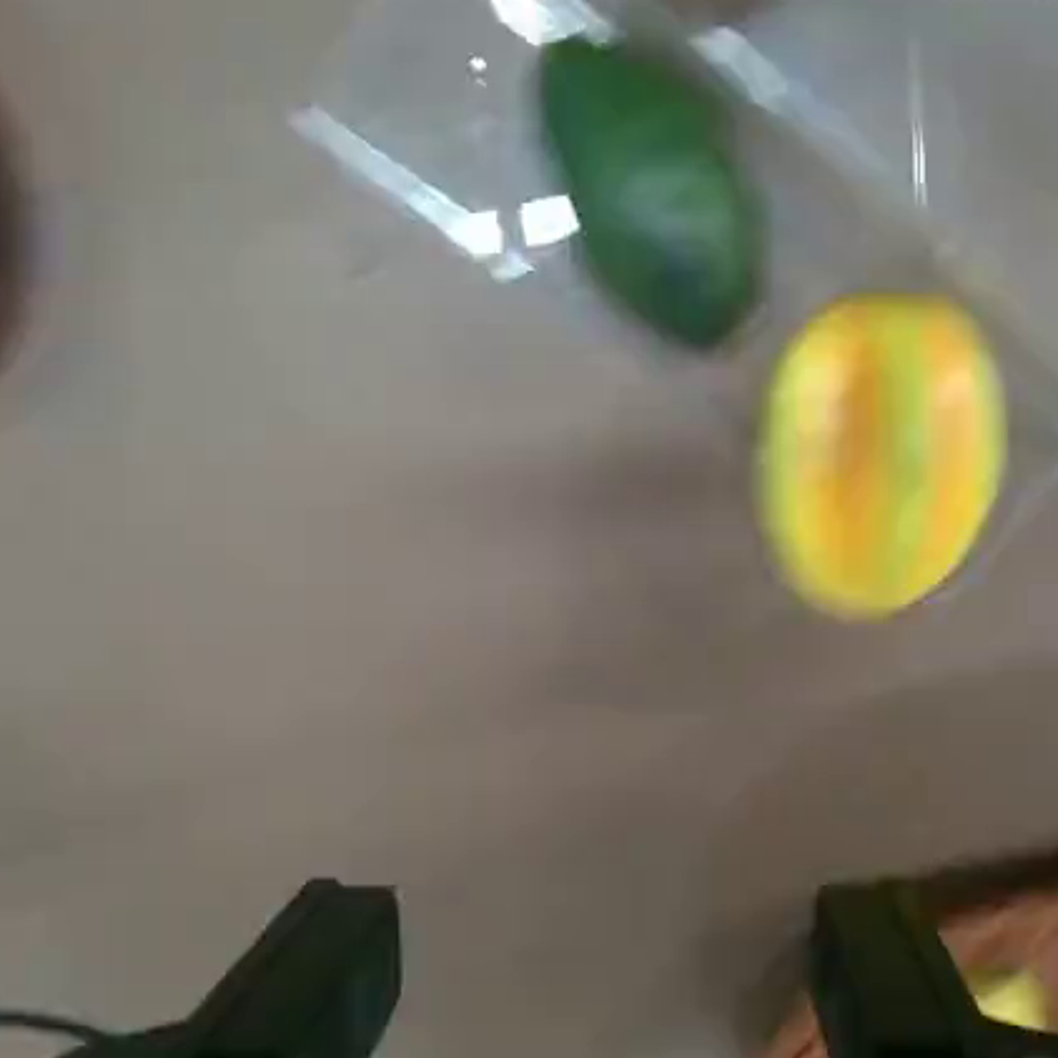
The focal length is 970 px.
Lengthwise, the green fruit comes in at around 9.1 cm.
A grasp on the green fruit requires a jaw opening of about 4.9 cm.
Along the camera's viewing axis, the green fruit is 27.5 cm out.
